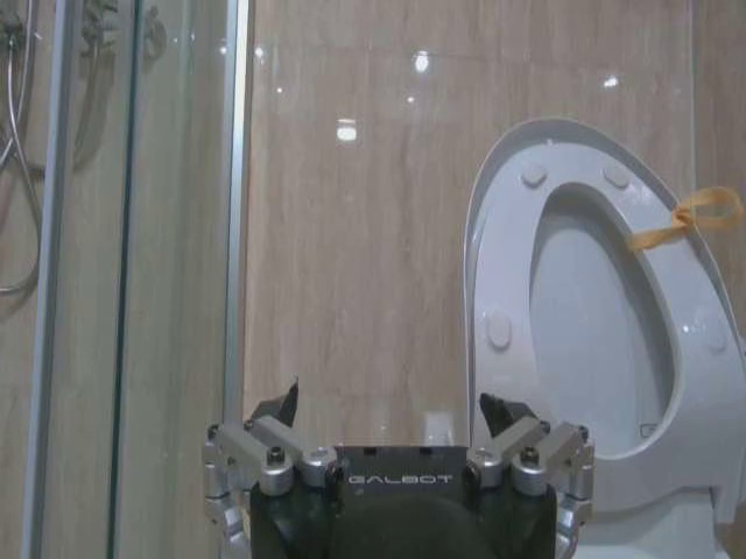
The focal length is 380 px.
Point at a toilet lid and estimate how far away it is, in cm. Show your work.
Position in the image: (614, 340)
Opposite edges: (466, 320), (733, 320)
Span in pixels = 733 − 466 = 267 px
Actual span ≈ 36.3 cm
Depth = focal length × actual span / span in pixels = 380 × 36.3 / 267 = 51.7 cm
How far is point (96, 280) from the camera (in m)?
0.363
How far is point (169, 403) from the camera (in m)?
0.539
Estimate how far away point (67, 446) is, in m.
0.336
